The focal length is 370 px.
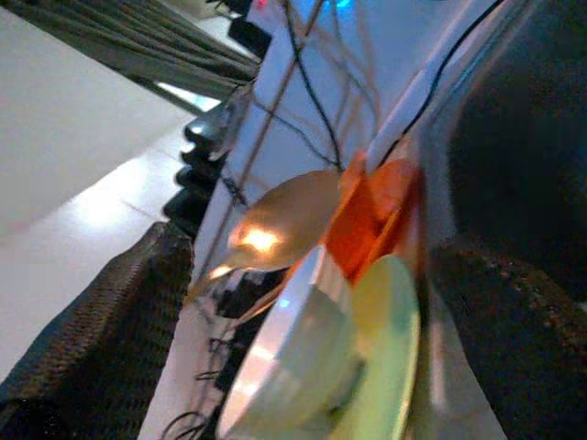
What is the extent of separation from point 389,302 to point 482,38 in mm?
324

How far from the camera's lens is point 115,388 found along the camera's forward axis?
0.063 metres

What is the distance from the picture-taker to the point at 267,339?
32.2cm

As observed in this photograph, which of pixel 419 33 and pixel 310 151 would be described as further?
pixel 310 151

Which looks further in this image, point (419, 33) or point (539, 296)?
point (419, 33)

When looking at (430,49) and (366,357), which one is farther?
(430,49)

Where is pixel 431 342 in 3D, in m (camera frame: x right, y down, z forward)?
(0.072, 0.066, 0.189)

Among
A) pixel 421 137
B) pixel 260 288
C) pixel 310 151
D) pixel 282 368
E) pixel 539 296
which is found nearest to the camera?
pixel 539 296

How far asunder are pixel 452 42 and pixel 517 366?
1.500 ft

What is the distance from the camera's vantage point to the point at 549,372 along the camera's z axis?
0.197 feet

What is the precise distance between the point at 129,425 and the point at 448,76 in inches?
18.69

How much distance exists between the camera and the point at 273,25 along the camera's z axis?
1.739 feet

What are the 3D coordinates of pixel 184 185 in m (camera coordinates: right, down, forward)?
(-0.226, -0.062, 0.774)

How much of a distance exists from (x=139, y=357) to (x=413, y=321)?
6.39 inches

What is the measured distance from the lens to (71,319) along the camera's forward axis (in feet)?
0.203

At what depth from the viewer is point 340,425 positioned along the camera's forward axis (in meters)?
0.232

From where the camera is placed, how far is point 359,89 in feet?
1.624

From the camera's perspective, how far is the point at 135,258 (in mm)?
76

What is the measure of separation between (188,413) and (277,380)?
57.7cm

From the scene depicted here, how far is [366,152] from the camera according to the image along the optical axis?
1.805ft

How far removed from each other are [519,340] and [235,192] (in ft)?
1.968

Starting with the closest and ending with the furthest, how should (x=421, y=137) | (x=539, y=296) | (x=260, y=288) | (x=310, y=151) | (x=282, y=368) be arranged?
(x=539, y=296), (x=282, y=368), (x=421, y=137), (x=310, y=151), (x=260, y=288)

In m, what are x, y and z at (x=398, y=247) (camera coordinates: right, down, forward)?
(0.090, 0.027, 0.311)
